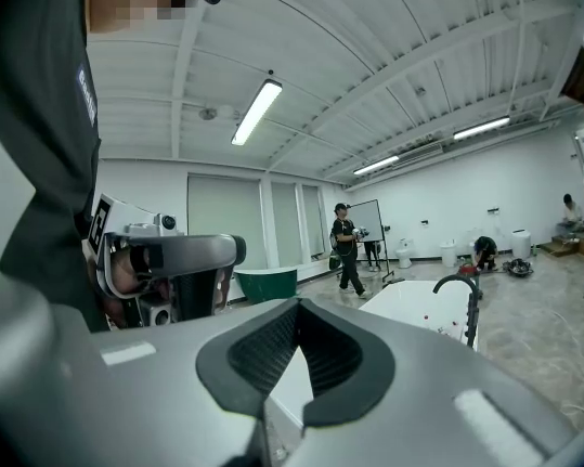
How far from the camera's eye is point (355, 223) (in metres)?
3.80

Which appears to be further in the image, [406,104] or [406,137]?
[406,137]

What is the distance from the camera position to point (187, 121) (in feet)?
6.18

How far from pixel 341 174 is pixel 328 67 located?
358.6 centimetres

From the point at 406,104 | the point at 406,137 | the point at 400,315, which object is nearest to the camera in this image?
the point at 400,315

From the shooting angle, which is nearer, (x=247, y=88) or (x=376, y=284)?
(x=247, y=88)

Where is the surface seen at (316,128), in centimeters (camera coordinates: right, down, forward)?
(36.8, -162.4, 221.6)

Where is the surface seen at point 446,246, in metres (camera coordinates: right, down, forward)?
(3.361, 0.359, 2.719)

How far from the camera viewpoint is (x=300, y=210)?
4.34 m

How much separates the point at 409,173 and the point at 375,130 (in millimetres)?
2177

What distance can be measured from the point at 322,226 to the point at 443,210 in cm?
341.9

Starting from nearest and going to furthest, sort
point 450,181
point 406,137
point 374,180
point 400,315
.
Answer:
1. point 400,315
2. point 406,137
3. point 450,181
4. point 374,180

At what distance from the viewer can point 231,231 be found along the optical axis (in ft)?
11.14

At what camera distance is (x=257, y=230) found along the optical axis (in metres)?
3.72

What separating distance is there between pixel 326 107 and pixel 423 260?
4476mm

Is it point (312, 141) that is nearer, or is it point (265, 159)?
point (312, 141)

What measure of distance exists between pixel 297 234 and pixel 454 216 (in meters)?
4.13

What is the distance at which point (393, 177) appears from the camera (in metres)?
4.19

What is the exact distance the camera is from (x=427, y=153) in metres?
2.83

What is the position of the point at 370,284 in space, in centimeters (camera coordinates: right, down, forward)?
(163.8, 111.0, 320.9)

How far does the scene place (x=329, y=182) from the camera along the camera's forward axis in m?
5.08

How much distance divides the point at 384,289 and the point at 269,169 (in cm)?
323.1

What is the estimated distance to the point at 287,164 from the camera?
383.4cm
